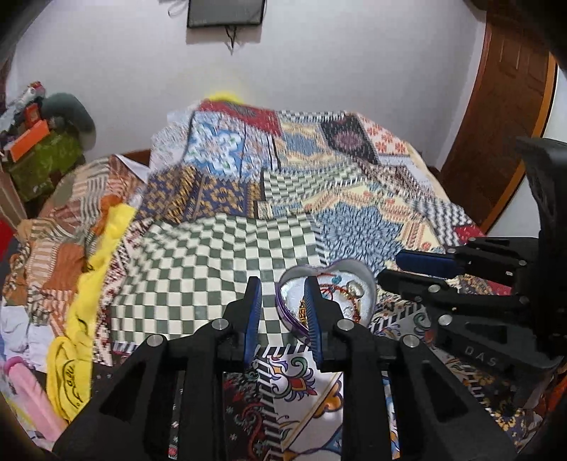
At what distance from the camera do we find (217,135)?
1.430 feet

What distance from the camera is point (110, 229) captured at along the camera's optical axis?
1.062 feet

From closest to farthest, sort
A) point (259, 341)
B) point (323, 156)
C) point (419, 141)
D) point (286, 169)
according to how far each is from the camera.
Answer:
point (259, 341) → point (286, 169) → point (323, 156) → point (419, 141)

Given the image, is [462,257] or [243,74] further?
[243,74]

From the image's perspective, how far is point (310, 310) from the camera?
95 mm

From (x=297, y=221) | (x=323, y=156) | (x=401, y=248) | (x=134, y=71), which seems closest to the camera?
(x=401, y=248)

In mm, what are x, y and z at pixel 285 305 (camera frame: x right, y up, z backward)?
(2, -73, -197)

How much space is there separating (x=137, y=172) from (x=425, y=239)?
34.22 inches

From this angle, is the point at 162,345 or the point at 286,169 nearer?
the point at 162,345

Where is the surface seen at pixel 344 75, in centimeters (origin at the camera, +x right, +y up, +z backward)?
(39.2, 98.8, -112.0)

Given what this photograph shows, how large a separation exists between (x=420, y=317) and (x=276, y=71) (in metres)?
1.348

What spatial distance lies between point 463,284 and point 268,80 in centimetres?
133.4

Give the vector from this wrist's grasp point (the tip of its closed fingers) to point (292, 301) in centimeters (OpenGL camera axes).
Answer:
(0.8, -3.6, -7.4)

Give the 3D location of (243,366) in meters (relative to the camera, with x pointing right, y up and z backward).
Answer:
(-0.014, -0.048, -0.063)

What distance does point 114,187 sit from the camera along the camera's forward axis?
0.600 metres

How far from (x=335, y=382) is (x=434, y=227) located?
256 mm

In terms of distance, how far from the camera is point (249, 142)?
0.459 meters

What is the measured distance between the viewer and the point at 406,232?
27.3 centimetres

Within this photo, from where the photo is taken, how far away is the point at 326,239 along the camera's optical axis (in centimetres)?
27.6

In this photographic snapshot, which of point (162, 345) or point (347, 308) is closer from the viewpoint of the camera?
point (162, 345)

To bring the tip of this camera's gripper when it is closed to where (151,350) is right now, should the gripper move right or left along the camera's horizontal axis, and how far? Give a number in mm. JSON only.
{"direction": "left", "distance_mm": 46}

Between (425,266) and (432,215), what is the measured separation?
0.722 feet

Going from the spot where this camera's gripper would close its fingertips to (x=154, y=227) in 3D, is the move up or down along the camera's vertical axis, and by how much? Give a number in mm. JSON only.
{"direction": "up", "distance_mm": 35}

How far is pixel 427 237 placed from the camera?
0.837ft

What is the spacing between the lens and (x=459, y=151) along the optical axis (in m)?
1.480

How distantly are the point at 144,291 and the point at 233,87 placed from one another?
1257 mm

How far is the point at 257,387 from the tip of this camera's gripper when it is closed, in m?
0.107
